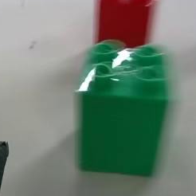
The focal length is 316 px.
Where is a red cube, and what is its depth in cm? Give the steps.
Location: (127, 9)
Edge pixels: (95, 5), (152, 13)
Span in pixels = sqrt((152 - 95)^2 + (13 - 5)^2) = 58 px
Real span ≈ 3.3 cm
Distance = focal length * real span / span in pixels = 316 * 3.3 / 58 = 18.0 cm
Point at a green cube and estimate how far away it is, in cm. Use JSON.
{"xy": [123, 108], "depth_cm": 10.9}
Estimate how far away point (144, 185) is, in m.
0.121
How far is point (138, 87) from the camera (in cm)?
10.9
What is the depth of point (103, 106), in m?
0.110
